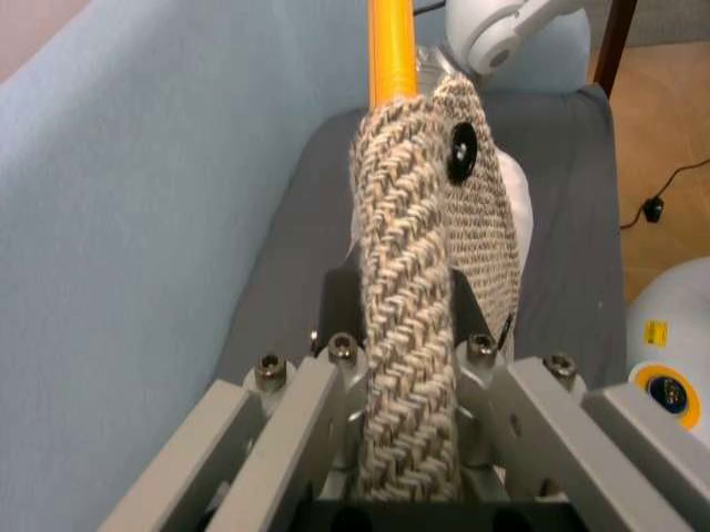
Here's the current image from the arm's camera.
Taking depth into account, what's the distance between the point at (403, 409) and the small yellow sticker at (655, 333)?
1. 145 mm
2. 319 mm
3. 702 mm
3. 702 mm
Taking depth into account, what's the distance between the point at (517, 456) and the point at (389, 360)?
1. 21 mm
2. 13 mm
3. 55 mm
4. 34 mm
4. 34 mm
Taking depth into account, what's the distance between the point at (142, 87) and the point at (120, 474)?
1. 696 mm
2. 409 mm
2. 409 mm
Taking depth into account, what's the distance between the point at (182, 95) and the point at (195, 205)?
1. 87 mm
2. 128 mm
2. 128 mm
